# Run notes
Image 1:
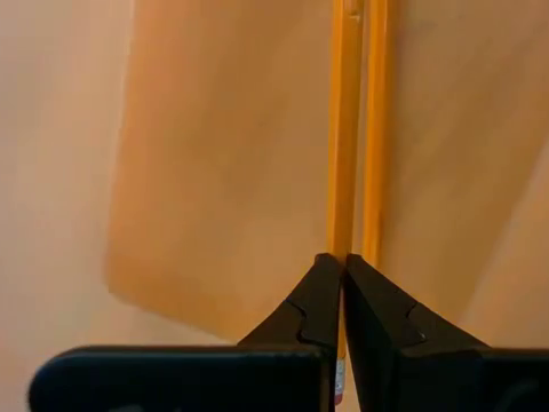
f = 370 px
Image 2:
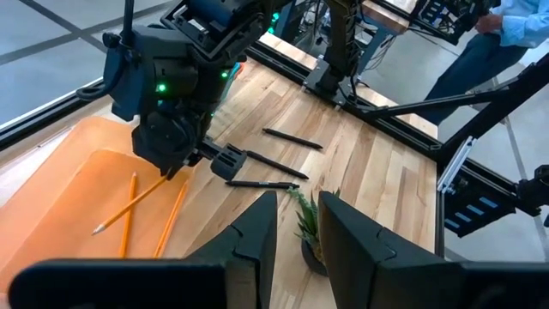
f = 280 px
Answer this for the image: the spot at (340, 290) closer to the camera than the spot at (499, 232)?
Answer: yes
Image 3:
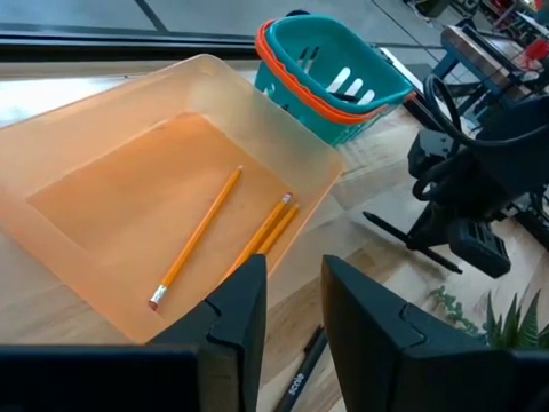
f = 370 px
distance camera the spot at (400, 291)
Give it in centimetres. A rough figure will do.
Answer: 40
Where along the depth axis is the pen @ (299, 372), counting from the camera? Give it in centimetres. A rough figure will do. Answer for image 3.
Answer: 28
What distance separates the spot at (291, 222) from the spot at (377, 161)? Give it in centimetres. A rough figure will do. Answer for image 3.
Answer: 23
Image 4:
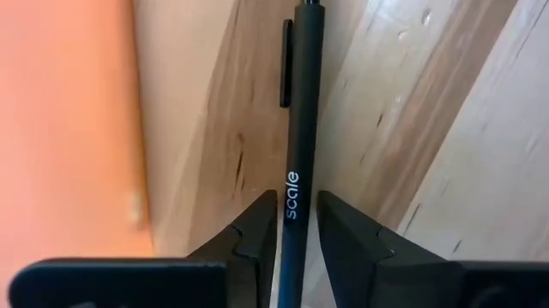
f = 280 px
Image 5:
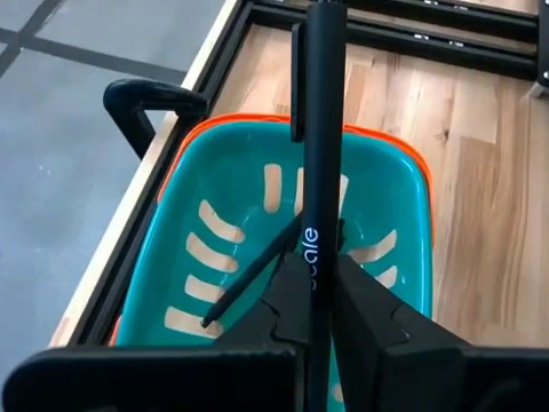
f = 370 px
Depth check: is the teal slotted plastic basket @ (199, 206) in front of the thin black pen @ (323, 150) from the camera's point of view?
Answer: no
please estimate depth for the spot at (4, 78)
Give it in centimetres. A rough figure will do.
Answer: 161
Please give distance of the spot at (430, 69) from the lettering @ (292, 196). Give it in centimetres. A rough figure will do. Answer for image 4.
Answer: 7
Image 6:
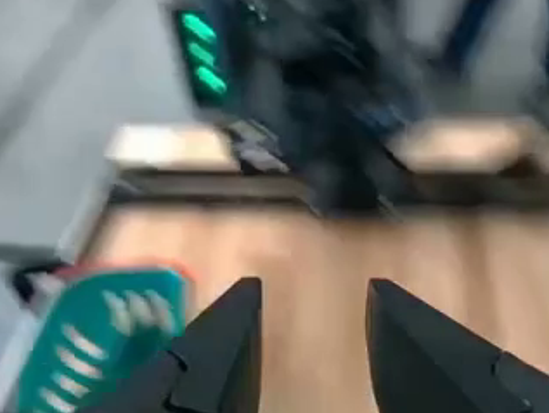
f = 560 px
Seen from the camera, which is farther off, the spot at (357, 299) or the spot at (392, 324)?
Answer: spot at (357, 299)
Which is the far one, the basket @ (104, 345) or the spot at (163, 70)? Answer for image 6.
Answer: spot at (163, 70)
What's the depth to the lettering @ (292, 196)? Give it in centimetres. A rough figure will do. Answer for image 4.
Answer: 10
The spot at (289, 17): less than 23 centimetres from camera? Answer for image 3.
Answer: no
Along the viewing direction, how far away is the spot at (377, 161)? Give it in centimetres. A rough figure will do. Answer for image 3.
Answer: 55
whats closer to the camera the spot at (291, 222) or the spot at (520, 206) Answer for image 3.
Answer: spot at (291, 222)
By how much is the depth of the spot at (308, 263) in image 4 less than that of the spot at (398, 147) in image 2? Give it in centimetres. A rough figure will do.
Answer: 62
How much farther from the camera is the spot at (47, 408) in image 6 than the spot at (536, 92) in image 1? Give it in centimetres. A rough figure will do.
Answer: 46
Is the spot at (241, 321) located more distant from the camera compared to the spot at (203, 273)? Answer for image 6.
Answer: no
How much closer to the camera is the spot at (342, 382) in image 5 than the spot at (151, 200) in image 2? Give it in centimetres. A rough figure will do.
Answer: 36
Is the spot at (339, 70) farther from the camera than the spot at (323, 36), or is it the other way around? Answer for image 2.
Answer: spot at (323, 36)
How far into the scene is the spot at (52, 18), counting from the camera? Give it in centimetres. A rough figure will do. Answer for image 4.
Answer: 11
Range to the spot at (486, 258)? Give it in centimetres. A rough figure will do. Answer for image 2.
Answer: 184
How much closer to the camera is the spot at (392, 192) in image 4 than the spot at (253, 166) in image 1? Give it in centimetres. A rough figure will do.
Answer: 5
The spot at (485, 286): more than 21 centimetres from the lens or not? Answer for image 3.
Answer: yes
